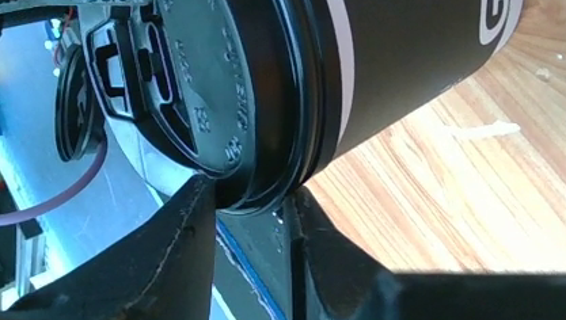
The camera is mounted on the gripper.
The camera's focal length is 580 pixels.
Input: Need the farther of the lid seen at (186, 54) and pixel (547, 132) from the camera.
Output: Pixel (547, 132).
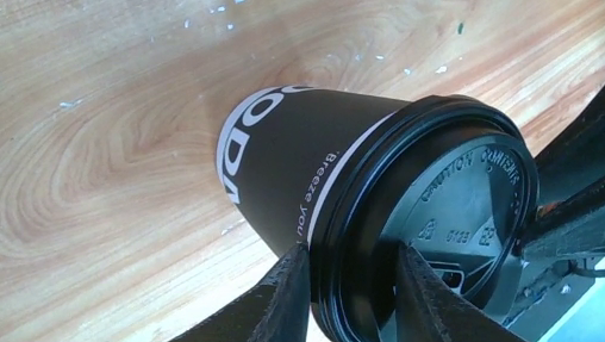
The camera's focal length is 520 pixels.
Input: Need the farther of pixel (297, 313) and the lid seen at (449, 213) from the camera.
Output: The lid seen at (449, 213).
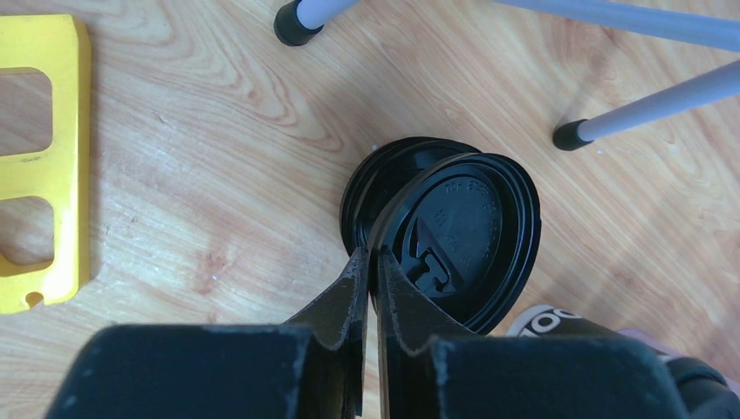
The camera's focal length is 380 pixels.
Input: Need the farther of pixel (695, 70) and pixel (487, 250) from the camera.
Output: Pixel (695, 70).
